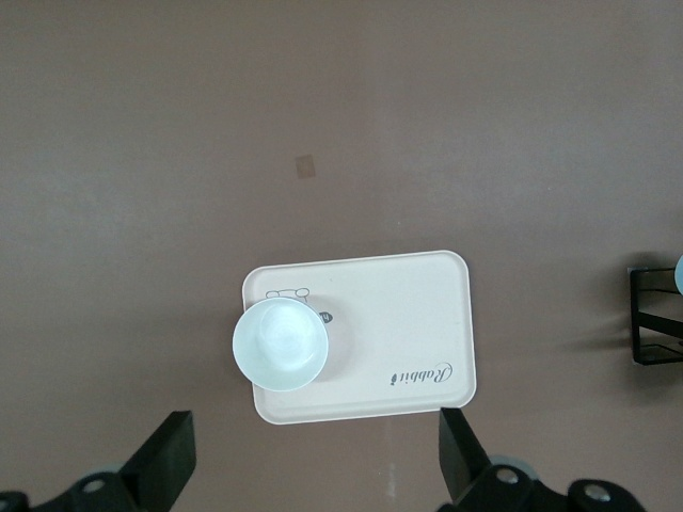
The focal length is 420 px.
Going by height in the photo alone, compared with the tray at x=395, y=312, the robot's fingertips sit lower.
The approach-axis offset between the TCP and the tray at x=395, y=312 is 40.1 cm.
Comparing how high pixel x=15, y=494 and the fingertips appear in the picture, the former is lower.
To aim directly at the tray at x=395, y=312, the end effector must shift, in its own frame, down.
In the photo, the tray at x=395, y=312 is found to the right of the gripper.
